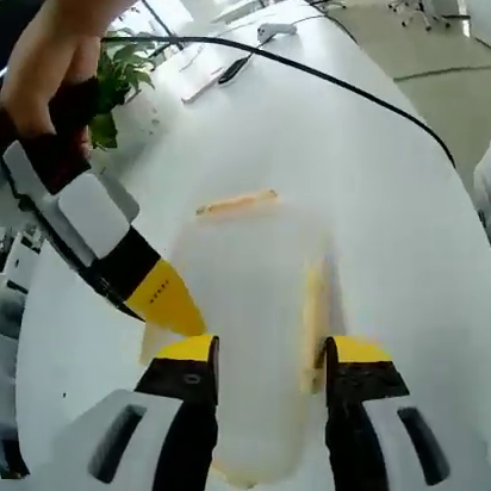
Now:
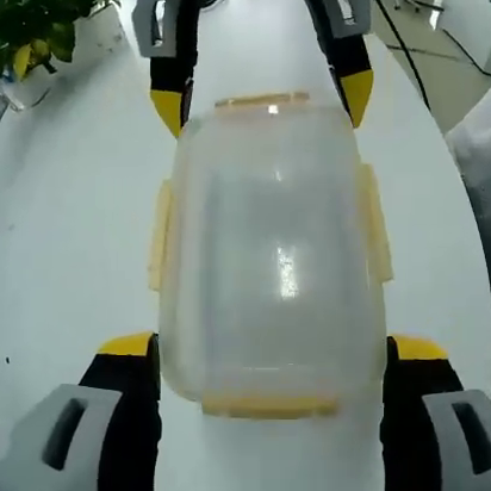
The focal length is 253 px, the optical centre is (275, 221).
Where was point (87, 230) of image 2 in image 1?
hidden
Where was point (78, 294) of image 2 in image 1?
[123, 355]
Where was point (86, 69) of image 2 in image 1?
[134, 152]
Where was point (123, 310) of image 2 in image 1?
hidden
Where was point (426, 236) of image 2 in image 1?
[439, 310]
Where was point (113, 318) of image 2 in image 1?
hidden
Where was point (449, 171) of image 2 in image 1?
[474, 220]
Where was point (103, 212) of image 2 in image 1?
hidden
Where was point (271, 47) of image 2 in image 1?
[283, 115]
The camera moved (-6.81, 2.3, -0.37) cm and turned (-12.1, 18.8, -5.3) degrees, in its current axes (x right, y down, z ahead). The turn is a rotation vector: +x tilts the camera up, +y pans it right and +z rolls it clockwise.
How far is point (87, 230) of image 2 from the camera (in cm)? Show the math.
In image 1: hidden, so can't triangulate
Estimated depth: about 21.7 cm
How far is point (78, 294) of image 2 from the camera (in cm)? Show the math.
In image 1: (123, 355)
Lens distortion: too large to triangulate
Estimated depth: about 19.3 cm
